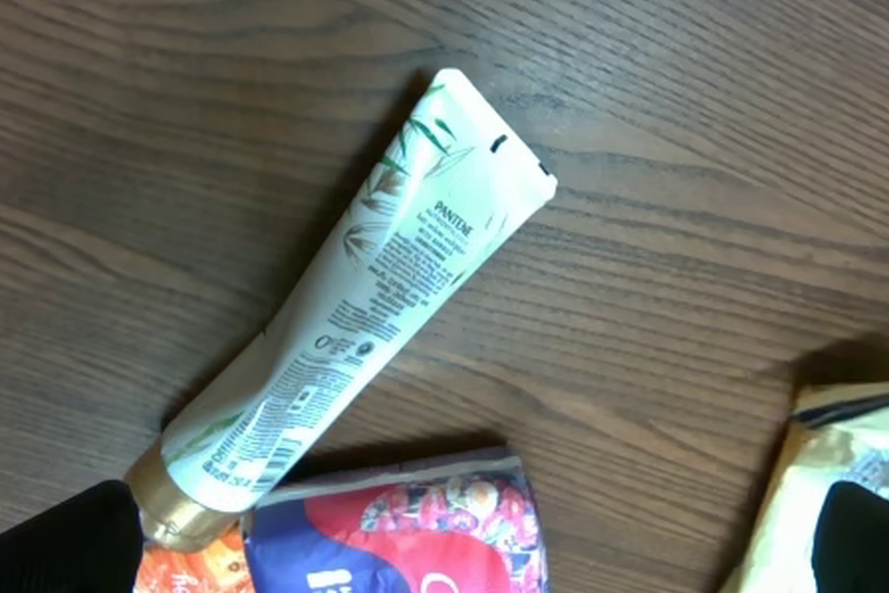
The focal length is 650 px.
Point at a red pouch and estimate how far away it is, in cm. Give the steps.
Position in the image: (403, 556)
Endpoints: (245, 547), (542, 547)
Span in pixels = 542 - 245 = 297 px
Physical span: about 11.8 cm
Distance from the camera = focal length * physical span / span in pixels = 650 * 11.8 / 297 = 25.8 cm
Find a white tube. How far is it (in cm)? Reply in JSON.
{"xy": [354, 308], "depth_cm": 23.4}
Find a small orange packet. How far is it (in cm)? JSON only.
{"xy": [195, 590], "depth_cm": 28.1}
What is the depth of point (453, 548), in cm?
25.7
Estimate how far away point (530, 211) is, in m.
0.267
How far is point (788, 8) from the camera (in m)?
0.263
